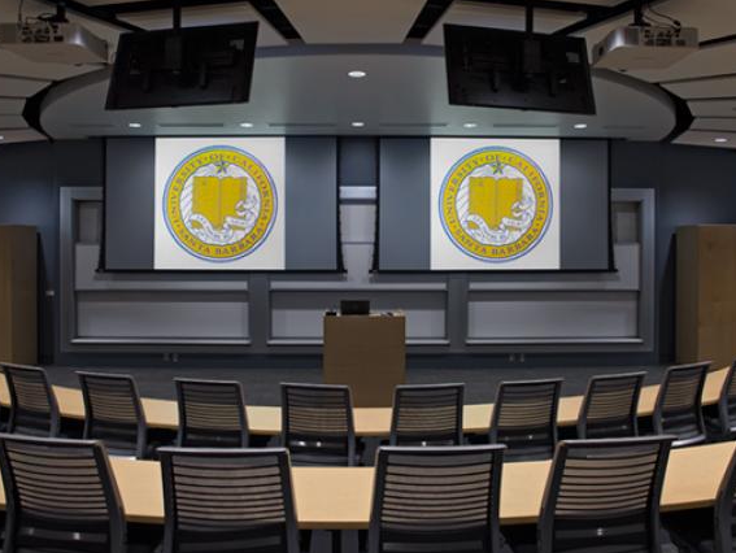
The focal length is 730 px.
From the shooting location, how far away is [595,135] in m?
9.89

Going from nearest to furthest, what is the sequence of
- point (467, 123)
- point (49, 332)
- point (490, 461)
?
point (490, 461) → point (467, 123) → point (49, 332)

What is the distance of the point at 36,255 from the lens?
10.6 metres

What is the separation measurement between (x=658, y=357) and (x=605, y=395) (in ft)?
23.0

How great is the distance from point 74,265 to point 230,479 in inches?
347

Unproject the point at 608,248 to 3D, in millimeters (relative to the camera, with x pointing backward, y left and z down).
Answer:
(-10329, -3371, -398)

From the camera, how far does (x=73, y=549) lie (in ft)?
8.76

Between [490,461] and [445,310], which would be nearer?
[490,461]

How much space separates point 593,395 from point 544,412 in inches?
13.0

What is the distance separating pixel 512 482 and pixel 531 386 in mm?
1183

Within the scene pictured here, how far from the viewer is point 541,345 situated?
1063cm

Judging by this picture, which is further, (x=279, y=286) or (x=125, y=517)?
(x=279, y=286)

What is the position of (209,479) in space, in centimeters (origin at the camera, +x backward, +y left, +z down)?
(-252, 54, 69)

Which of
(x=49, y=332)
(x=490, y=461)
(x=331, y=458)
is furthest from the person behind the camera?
(x=49, y=332)

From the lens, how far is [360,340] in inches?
301

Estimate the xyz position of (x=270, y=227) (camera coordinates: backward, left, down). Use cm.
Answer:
(-1019, 136, -68)

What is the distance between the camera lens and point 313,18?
461 centimetres

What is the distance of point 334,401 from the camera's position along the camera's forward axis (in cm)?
413

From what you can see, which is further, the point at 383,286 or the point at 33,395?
the point at 383,286

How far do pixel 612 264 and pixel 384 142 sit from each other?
11.9ft

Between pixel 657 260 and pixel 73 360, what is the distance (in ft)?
28.4

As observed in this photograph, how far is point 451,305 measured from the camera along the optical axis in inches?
410

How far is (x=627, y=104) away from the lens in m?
7.35
